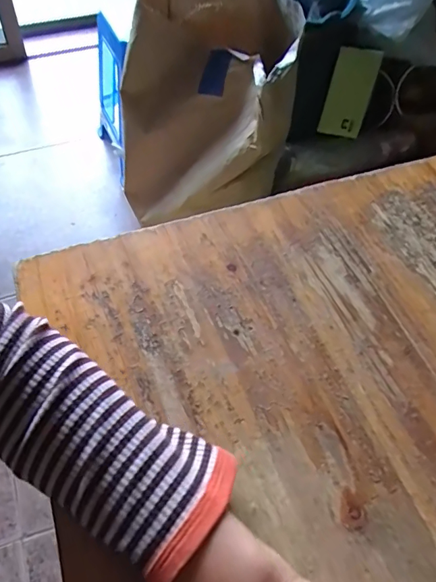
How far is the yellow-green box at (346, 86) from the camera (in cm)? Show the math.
Edges: (363, 49), (337, 136)
True span ≈ 21.6 cm
Span in pixels = √((363 - 337)² + (136 - 49)²) = 91 px
Focal length ≈ 460 px
Depth = focal length · true span / span in pixels = 460 · 21.6 / 91 = 109.2 cm
